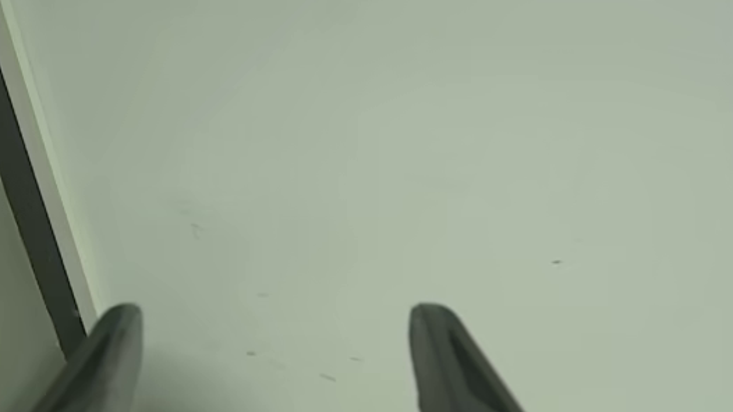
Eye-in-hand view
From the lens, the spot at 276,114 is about 64.9 centimeters away.
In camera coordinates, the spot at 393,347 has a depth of 76.7 centimeters.
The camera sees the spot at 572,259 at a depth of 71.3 centimeters.
